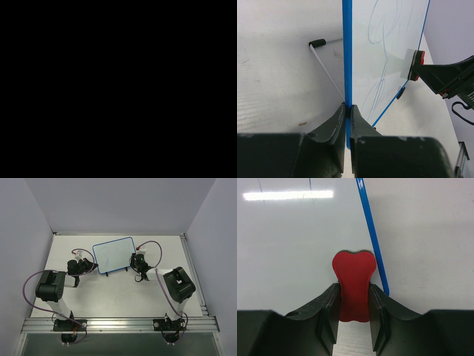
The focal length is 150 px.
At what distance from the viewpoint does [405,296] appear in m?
0.189

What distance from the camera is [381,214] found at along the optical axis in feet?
0.724

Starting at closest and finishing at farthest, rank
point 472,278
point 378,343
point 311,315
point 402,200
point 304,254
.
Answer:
point 311,315, point 378,343, point 304,254, point 472,278, point 402,200

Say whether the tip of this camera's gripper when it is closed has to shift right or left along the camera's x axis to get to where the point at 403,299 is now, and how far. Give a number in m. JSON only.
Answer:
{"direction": "right", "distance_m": 0.067}

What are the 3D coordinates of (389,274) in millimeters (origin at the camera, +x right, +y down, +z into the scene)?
(47, 11, 198)

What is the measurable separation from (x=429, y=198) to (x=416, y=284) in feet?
0.431

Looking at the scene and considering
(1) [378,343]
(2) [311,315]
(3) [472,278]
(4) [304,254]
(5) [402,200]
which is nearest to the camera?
(2) [311,315]

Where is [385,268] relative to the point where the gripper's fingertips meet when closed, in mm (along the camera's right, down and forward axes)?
(45, -17, 52)

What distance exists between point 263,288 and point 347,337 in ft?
0.386

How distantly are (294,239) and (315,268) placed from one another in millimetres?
36

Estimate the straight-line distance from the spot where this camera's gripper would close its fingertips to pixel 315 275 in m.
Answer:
0.041

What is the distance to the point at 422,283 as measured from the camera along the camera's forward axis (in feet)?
0.621

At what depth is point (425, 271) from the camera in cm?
19.2

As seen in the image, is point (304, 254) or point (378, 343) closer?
point (378, 343)

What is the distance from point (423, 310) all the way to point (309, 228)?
0.546 feet

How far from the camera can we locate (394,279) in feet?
0.643

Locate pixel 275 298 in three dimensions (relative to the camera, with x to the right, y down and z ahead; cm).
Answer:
(-9.0, 3.7, 16.5)

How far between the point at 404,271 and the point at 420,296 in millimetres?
37

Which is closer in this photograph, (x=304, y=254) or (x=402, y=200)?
(x=304, y=254)

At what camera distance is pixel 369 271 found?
0.426 ft

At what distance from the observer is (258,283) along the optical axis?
0.529 feet

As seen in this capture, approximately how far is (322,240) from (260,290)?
0.301 feet

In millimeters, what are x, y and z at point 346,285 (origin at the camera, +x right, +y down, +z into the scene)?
(-8, 17, 129)

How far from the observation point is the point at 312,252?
151 millimetres

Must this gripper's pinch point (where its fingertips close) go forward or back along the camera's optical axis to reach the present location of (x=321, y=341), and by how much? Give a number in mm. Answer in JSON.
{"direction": "back", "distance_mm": 76}

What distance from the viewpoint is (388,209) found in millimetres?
221
